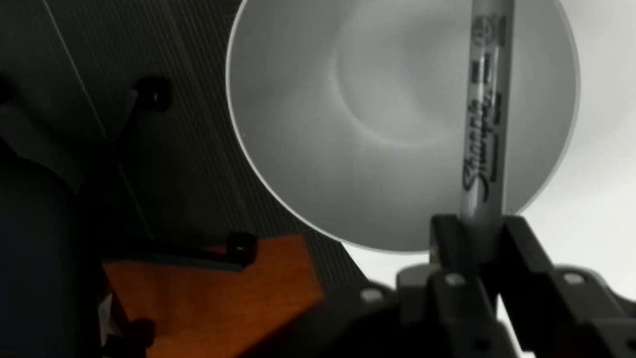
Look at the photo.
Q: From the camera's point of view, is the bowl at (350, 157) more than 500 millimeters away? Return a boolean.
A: false
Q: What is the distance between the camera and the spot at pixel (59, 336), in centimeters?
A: 91.4 centimeters
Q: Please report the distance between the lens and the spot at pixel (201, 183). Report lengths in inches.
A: 50.4 inches
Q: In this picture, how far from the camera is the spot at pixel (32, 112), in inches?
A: 51.3 inches
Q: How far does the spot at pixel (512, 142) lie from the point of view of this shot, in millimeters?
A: 320 millimeters
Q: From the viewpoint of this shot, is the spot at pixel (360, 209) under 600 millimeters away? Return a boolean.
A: true
